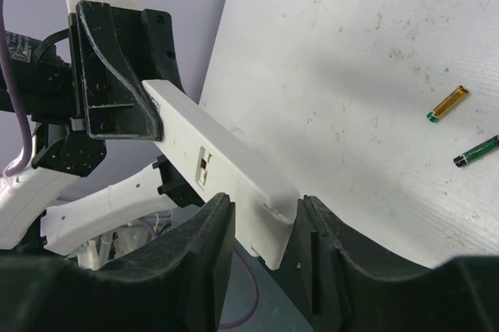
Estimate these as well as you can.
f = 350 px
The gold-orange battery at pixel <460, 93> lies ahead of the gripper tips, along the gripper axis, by 17 cm.
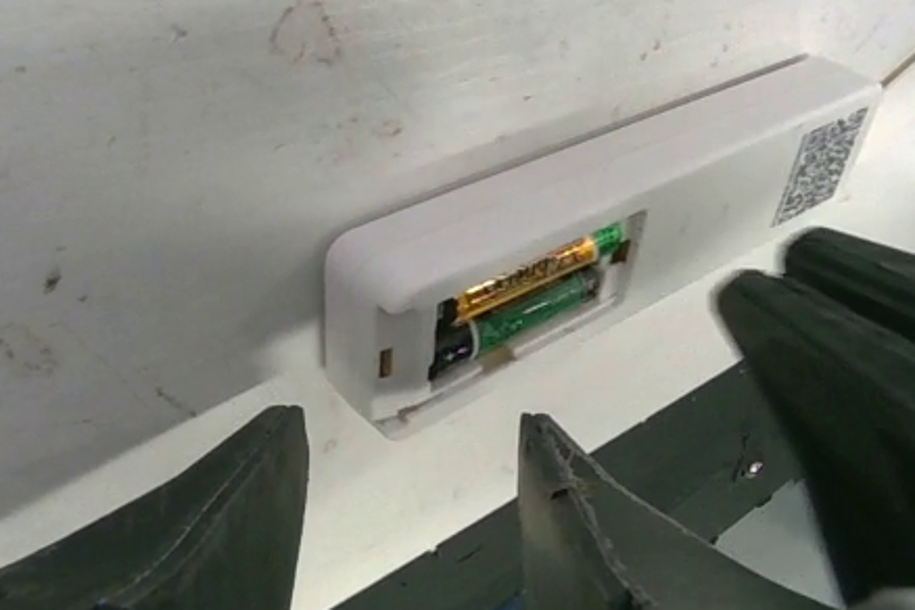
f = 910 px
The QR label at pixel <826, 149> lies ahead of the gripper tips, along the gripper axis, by 8 cm.
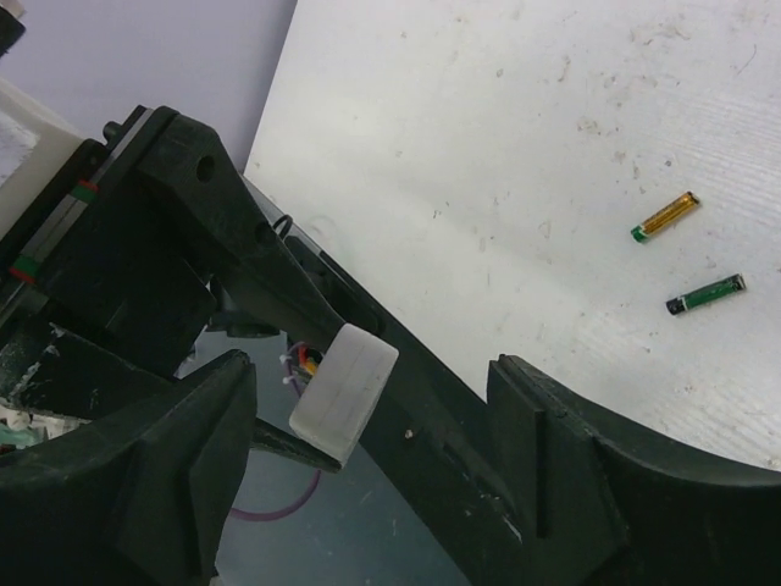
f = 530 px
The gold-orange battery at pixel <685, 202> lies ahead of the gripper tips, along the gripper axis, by 17 cm.
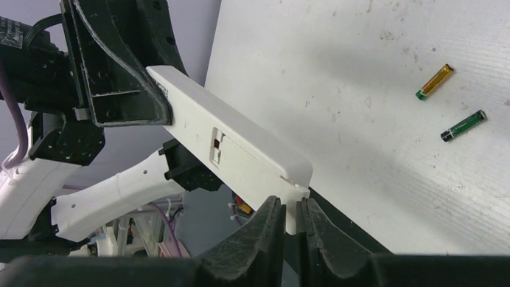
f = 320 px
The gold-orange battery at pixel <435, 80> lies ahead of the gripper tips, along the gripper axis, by 19 cm.
